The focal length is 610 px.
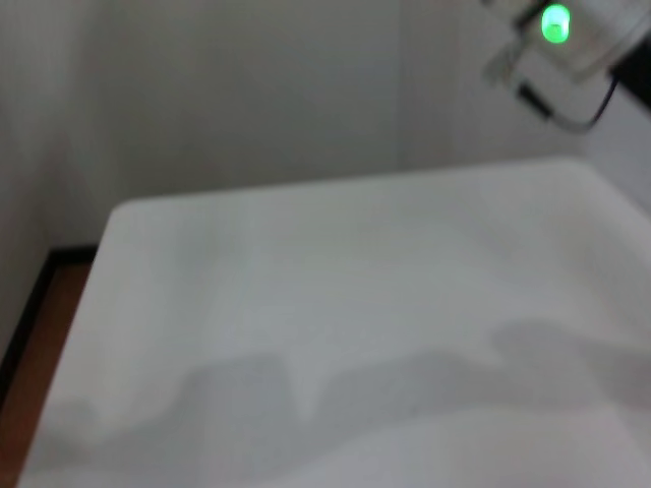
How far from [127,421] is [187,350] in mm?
91

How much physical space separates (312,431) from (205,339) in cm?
16.0

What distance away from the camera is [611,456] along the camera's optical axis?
476mm

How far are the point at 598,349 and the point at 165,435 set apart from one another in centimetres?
39.3

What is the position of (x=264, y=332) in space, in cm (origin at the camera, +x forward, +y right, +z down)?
(61.2, -6.7, 8.7)

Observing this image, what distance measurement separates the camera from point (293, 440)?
1.641 ft

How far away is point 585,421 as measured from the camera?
0.506 m

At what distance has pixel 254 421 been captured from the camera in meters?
0.518

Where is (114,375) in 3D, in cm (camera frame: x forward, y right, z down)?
(56.9, -20.0, 11.9)

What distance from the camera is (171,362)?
581mm

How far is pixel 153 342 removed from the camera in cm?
60.6

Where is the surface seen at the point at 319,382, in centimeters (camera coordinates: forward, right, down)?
(55.2, -1.1, 12.3)

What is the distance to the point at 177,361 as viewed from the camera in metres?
0.582

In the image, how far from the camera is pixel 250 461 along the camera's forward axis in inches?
19.09

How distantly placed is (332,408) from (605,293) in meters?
0.316

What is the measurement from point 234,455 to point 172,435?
5.8cm

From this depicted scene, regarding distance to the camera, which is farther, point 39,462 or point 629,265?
point 629,265

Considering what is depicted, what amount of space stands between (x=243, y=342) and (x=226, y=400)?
7.5 centimetres

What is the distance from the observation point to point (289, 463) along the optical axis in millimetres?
482
